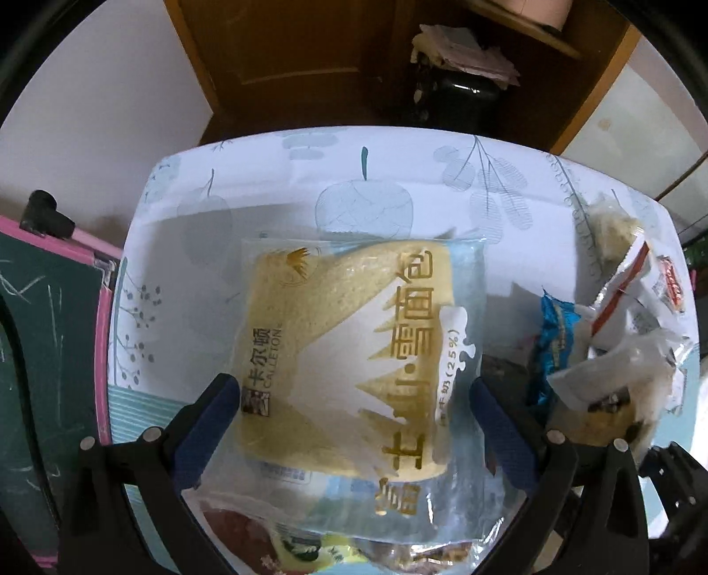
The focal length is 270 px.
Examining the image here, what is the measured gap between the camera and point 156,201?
15.9 cm

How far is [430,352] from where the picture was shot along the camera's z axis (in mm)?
96

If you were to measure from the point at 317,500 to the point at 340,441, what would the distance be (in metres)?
0.043

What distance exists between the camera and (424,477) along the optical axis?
85mm

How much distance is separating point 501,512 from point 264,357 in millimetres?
160

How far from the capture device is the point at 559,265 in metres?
0.143

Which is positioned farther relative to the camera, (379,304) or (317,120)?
(317,120)

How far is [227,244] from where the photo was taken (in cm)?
14.8

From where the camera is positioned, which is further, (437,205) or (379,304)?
(437,205)

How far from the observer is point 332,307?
0.106m

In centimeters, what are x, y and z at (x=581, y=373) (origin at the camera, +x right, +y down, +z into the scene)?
(8.9, 2.8, 7.5)

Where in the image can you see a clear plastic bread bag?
(349, 358)

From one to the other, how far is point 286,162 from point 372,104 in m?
1.168

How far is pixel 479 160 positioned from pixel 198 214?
0.200 meters

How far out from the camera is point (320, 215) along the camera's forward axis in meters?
0.151

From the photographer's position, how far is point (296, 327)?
0.343ft

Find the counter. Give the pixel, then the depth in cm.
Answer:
(363, 159), 16.2 cm

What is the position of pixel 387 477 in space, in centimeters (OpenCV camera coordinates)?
(1.3, 6.6, 8.5)

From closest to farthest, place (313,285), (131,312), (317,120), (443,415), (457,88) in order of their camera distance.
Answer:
1. (443,415)
2. (313,285)
3. (131,312)
4. (457,88)
5. (317,120)
